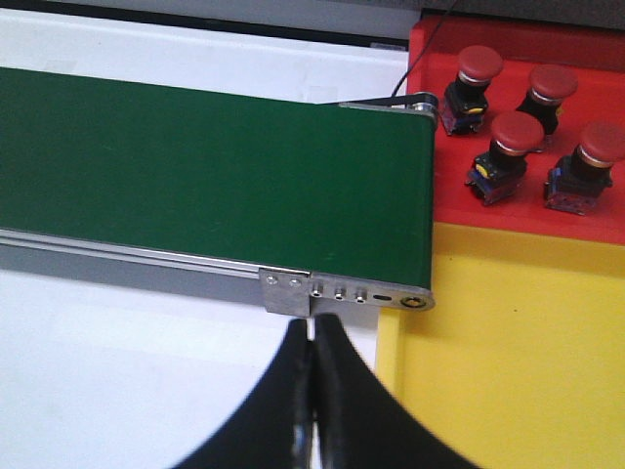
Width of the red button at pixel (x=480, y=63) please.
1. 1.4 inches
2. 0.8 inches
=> 1. 1.4 inches
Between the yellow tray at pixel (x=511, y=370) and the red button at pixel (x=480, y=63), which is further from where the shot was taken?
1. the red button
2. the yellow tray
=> 1. the red button
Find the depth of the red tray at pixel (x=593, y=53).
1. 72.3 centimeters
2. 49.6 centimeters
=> 2. 49.6 centimeters
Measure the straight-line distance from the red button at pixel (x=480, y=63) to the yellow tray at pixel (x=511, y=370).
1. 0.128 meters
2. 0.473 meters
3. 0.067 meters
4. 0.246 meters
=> 4. 0.246 meters
